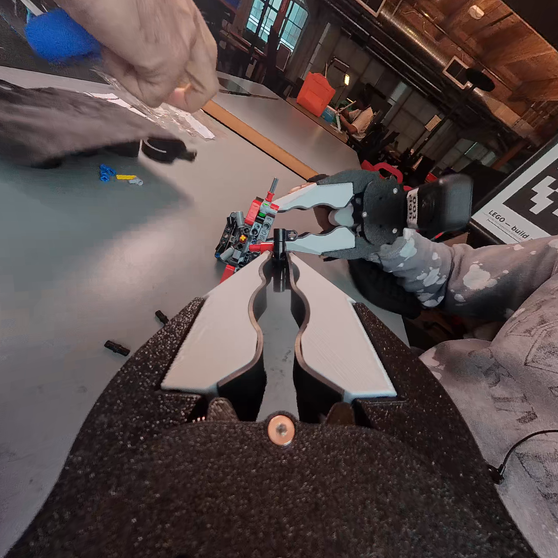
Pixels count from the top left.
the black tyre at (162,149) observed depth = 36.6 centimeters.
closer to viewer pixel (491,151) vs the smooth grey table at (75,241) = The smooth grey table at (75,241).
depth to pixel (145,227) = 25.6 centimeters.
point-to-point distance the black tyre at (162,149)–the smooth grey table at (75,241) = 23.4 centimeters.
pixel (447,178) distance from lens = 18.4 centimeters.
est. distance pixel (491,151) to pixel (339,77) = 341.1 centimeters.
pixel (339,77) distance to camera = 447.6 centimeters.
